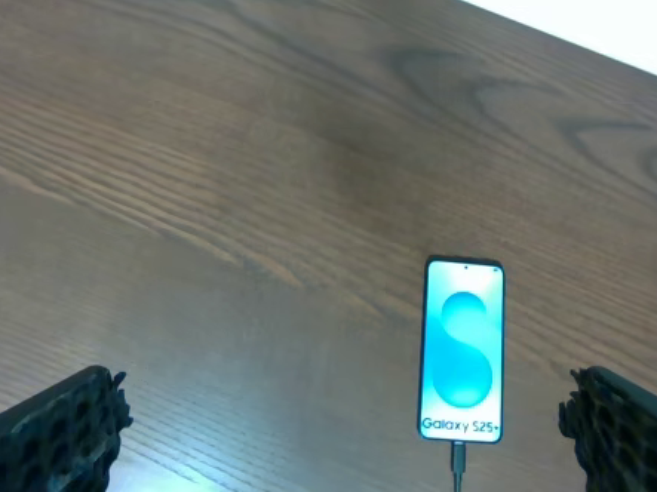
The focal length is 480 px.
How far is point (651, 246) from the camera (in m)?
0.483
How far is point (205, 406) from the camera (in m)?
0.408
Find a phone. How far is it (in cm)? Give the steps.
Position in the image: (464, 282)
Opposite edges: (459, 441), (466, 257)
Apparent size = √((466 - 459)² + (441 - 257)²) = 184 px
Actual size ≈ 16.2 cm
Depth = focal length × actual size / apparent size = 480 × 16.2 / 184 = 42.3 cm
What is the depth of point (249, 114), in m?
0.469
